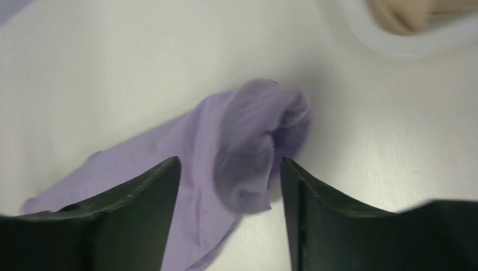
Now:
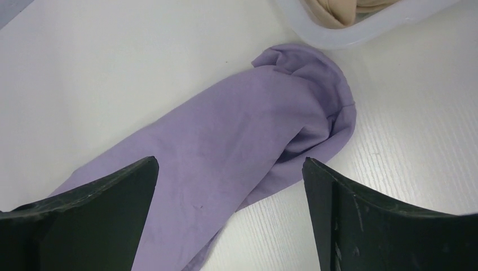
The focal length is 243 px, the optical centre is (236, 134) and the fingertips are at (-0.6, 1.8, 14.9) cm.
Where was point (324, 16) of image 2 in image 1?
[388, 20]
